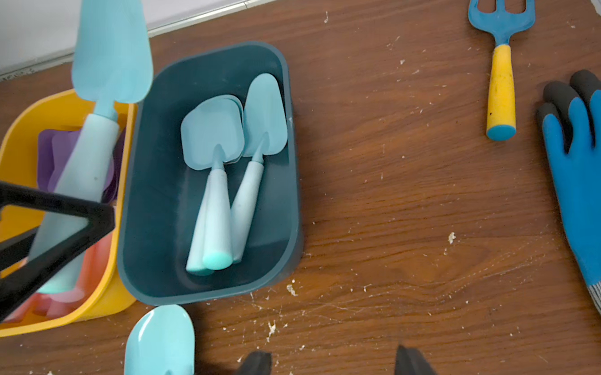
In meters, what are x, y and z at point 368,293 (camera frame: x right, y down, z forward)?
(0.065, 0.094, 0.280)

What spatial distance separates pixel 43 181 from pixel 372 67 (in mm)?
417

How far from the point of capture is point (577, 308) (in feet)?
0.778

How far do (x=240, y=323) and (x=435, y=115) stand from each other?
29.2cm

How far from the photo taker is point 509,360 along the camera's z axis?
235mm

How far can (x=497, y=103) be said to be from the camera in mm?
297

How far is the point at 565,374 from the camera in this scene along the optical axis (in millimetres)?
222

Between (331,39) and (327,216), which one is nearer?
(327,216)

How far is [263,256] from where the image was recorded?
12.24 inches

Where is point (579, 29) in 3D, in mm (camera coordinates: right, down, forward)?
(323, -171, 333)

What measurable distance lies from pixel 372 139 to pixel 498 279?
0.179m

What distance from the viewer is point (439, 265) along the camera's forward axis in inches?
10.84

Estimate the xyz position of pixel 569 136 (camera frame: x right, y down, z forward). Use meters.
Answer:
(0.260, -0.046, 0.277)

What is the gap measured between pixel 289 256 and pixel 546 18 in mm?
399

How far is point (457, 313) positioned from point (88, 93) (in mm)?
336

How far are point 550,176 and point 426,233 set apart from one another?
132mm

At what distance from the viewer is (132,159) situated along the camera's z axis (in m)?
0.310

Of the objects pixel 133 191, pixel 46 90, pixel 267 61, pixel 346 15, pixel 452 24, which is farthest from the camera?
pixel 46 90

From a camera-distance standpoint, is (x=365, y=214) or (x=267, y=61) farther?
(x=267, y=61)

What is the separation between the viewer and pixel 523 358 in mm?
233

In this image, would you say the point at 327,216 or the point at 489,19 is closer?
the point at 327,216

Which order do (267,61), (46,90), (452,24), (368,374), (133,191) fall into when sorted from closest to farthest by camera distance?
1. (368,374)
2. (133,191)
3. (267,61)
4. (452,24)
5. (46,90)

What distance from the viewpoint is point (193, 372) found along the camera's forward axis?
278mm
